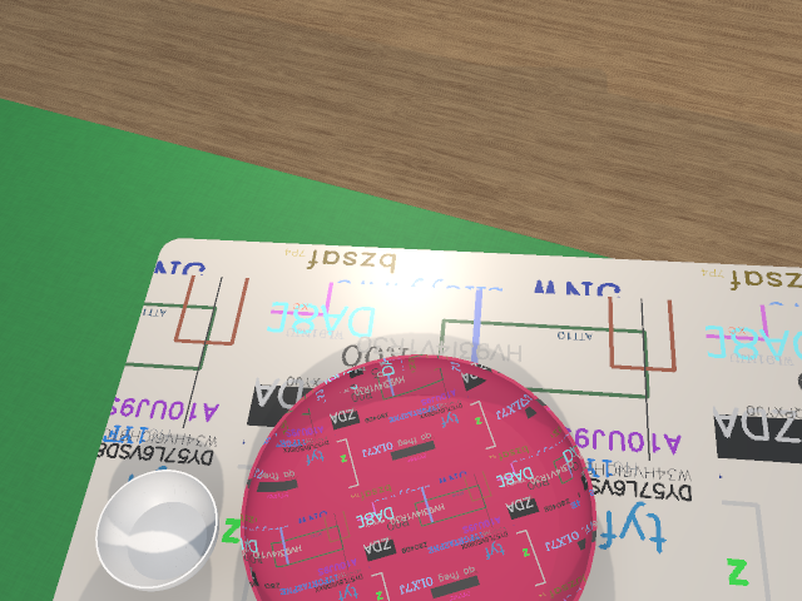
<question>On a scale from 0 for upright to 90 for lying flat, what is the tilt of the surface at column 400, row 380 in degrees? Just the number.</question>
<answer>55</answer>
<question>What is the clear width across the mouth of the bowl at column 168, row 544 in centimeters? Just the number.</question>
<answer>7.8</answer>
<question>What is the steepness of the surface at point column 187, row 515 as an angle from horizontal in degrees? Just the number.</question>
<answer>0</answer>
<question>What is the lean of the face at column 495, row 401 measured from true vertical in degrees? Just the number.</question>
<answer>58</answer>
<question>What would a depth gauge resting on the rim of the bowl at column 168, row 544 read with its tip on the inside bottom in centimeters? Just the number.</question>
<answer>2.5</answer>
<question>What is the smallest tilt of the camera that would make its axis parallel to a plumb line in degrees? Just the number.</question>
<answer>34</answer>
